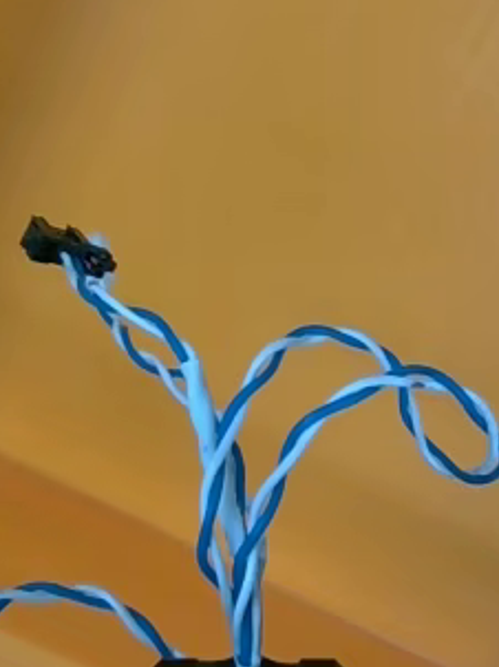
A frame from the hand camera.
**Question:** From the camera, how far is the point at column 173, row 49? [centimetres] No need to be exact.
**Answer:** Around 24 centimetres.

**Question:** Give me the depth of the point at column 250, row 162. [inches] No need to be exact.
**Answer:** Around 10 inches.

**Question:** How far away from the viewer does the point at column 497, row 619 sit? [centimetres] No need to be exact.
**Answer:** Around 30 centimetres.

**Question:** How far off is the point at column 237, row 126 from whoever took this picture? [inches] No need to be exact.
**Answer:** Around 10 inches.

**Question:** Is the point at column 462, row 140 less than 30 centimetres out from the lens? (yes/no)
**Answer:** Yes.

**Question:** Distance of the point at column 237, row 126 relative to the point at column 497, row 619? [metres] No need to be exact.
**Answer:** Around 0.19 metres.

